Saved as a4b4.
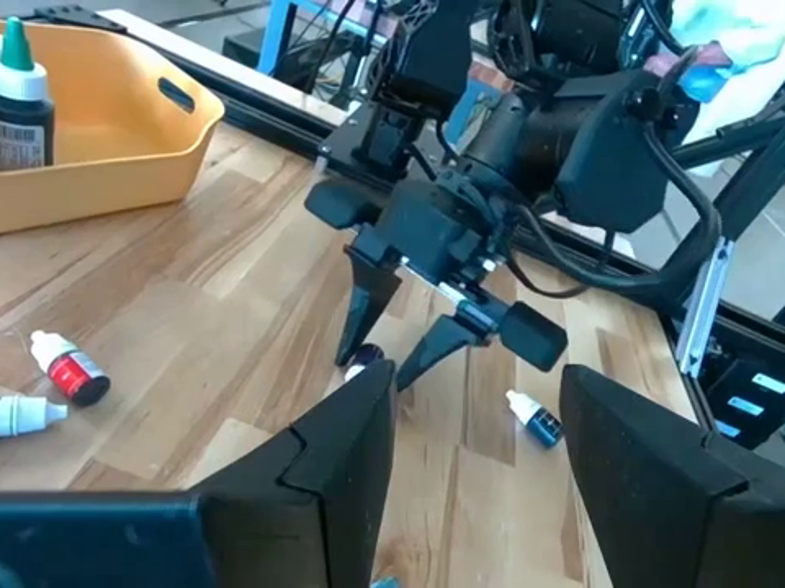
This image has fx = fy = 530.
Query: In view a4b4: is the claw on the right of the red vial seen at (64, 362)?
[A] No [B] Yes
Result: B
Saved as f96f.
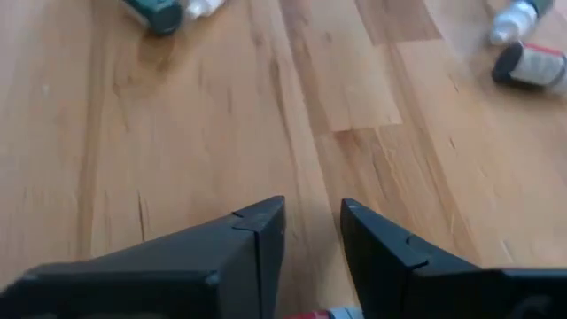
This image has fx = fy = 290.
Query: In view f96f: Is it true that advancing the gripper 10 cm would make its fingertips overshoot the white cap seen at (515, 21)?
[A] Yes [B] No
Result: A
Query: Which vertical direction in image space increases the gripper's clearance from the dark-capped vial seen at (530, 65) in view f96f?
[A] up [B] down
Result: B
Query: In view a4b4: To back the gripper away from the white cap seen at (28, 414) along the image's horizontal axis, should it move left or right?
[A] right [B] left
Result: A
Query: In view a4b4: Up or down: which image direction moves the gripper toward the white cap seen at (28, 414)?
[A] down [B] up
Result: A
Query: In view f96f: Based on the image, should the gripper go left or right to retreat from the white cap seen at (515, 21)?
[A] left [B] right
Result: A
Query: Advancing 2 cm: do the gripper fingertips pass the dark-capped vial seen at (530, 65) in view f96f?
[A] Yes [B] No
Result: B
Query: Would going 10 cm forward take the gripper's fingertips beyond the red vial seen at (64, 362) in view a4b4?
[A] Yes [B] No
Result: B
